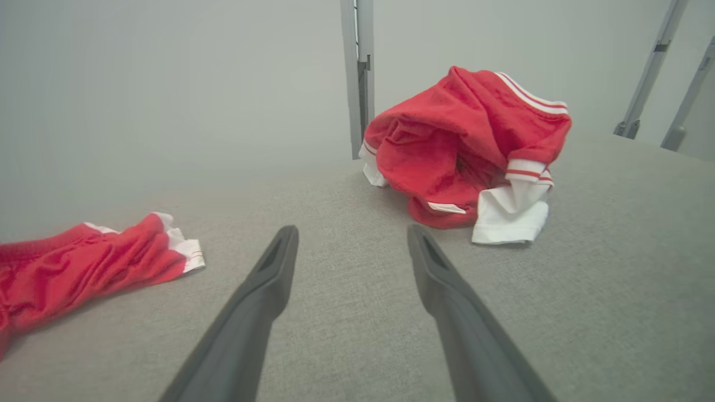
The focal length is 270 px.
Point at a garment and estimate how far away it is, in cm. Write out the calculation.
Pixel: (447, 151)
Opposite edges: (404, 193), (545, 100)
Apparent size = sqrt((545 - 404)**2 + (193 - 100)**2) = 169 px
Actual size ~ 15.7 cm
Depth = focal length * actual size / apparent size = 270 * 15.7 / 169 = 25.1 cm
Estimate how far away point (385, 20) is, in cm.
60.7
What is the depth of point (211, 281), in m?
0.233
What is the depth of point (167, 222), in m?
0.264
